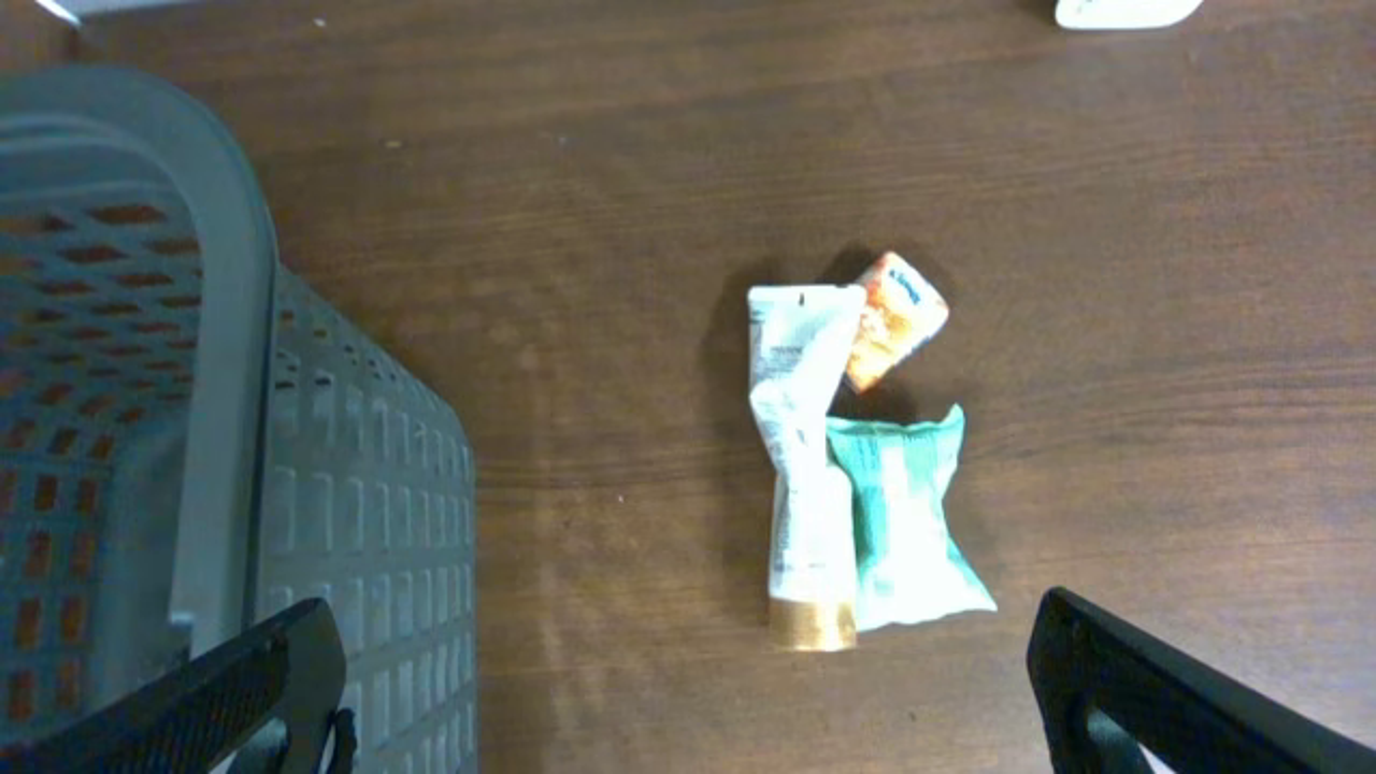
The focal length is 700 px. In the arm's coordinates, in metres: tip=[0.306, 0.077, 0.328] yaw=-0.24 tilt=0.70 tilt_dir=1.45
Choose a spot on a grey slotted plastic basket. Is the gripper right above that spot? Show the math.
Grey slotted plastic basket: pixel (237, 463)
Going straight down, the gripper lands at: (743, 574)
Offset right in the picture ≈ -0.113 m
Offset up in the picture ≈ 0.031 m
Picture right, in the arm's axes = (cos(yaw), sin(yaw)) = (cos(-0.24), sin(-0.24)) = (0.971, -0.238)
Picture up, in the arm's axes = (-sin(yaw), cos(yaw)) = (0.238, 0.971)
Move = offset right × picture right + offset up × picture up = -0.113 × (0.971, -0.238) + 0.031 × (0.238, 0.971) = (-0.102, 0.057) m
New position = tip + move = (0.306, 0.077) + (-0.102, 0.057) = (0.204, 0.134) m
Distance to move = √((-0.102)² + 0.057²) = 0.117 m
Lined up (within 0.02 m)? 0.117 ≥ 0.02, so no
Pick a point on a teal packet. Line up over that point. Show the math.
Teal packet: pixel (919, 581)
Going straight down, the gripper lands at: (743, 574)
Offset right in the picture ≈ 0.095 m
Offset up in the picture ≈ -0.002 m
Picture right, in the arm's axes = (cos(yaw), sin(yaw)) = (cos(-0.24), sin(-0.24)) = (0.971, -0.238)
Picture up, in the arm's axes = (-sin(yaw), cos(yaw)) = (0.238, 0.971)
Move = offset right × picture right + offset up × picture up = 0.095 × (0.971, -0.238) + (-0.002) × (0.238, 0.971) = (0.092, -0.025) m
New position = tip + move = (0.306, 0.077) + (0.092, -0.025) = (0.398, 0.052) m
Distance to move = √(0.092² + (-0.025)²) = 0.095 m
Lined up before moving (within 0.02 m)? 0.095 ≥ 0.02, so no
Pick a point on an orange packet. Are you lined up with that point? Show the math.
Orange packet: pixel (906, 312)
Going straight down, the gripper lands at: (743, 574)
Offset right in the picture ≈ 0.100 m
Offset up in the picture ≈ 0.153 m
Picture right, in the arm's axes = (cos(yaw), sin(yaw)) = (cos(-0.24), sin(-0.24)) = (0.971, -0.238)
Picture up, in the arm's axes = (-sin(yaw), cos(yaw)) = (0.238, 0.971)
Move = offset right × picture right + offset up × picture up = 0.100 × (0.971, -0.238) + 0.153 × (0.238, 0.971) = (0.134, 0.125) m
New position = tip + move = (0.306, 0.077) + (0.134, 0.125) = (0.440, 0.202) m
Distance to move = √(0.134² + 0.125²) = 0.183 m
Lined up (within 0.02 m)? 0.183 ≥ 0.02, so no
